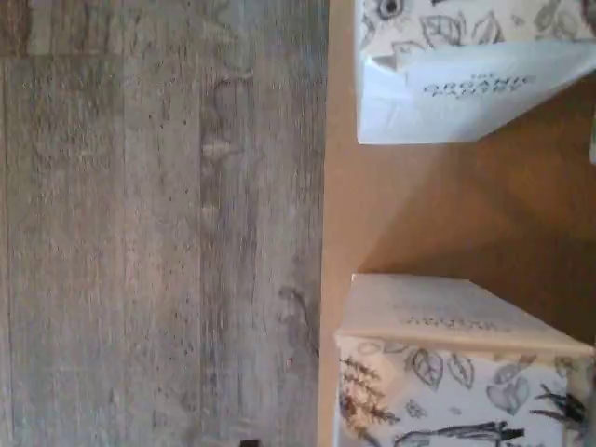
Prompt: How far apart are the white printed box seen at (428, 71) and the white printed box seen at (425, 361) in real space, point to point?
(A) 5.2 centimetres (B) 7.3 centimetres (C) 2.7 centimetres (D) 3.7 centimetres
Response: (B)

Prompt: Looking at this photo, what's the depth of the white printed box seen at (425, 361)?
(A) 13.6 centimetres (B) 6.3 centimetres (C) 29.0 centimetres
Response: (A)

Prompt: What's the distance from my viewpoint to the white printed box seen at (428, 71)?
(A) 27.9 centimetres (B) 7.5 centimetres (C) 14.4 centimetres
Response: (C)

